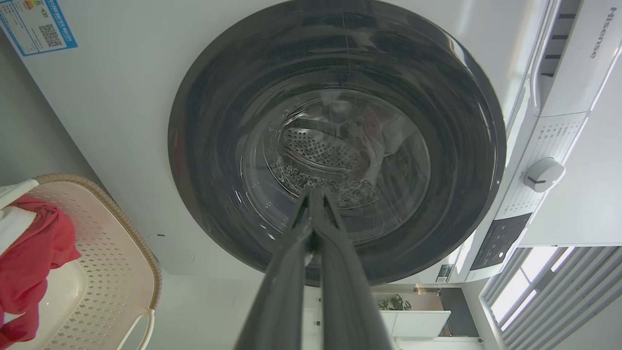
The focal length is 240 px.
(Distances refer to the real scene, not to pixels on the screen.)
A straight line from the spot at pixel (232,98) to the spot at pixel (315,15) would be 5.6 inches long.
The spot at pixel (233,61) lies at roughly 10.9 inches from the camera.
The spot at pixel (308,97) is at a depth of 12.9 inches.
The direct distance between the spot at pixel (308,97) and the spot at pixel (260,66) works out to 3.0 inches.
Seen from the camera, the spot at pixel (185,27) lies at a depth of 10.9 inches.
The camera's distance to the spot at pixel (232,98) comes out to 12.2 inches.
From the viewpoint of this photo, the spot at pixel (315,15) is 9.6 inches away.
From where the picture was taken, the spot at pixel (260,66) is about 11.2 inches away.
